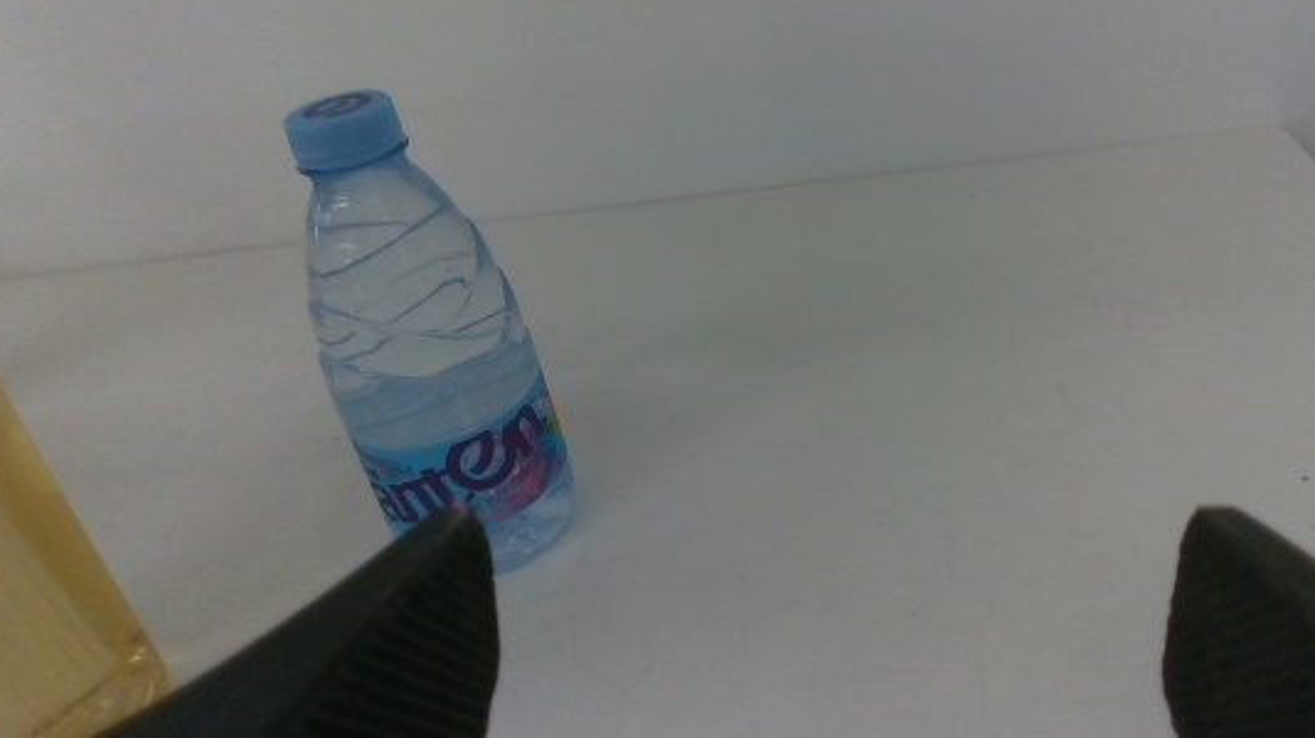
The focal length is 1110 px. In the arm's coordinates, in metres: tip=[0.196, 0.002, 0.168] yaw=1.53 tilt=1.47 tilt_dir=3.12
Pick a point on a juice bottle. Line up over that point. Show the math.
Juice bottle: at (35, 576)
Where the gripper would land: below the image
Error right in the image ≈ -0.238 m
Error up in the image ≈ 0.158 m
Image right, in the arm's axes = (cos(yaw), sin(yaw)) = (cos(1.53), sin(1.53)) = (0.041, 0.999)
Image up, in the arm's axes = (-sin(yaw), cos(yaw)) = (-0.999, 0.041)
Move = error right × image right + error up × image up = -0.238 × (0.041, 0.999) + 0.158 × (-0.999, 0.041) = (-0.168, -0.231) m
Goal = tip + move = (0.196, 0.002) + (-0.168, -0.231) = (0.028, -0.229) m
Length of the move = √((-0.168)² + (-0.231)²) = 0.286 m
Lined up to begin with (within 0.02 m)? 0.286 ≥ 0.02, so no
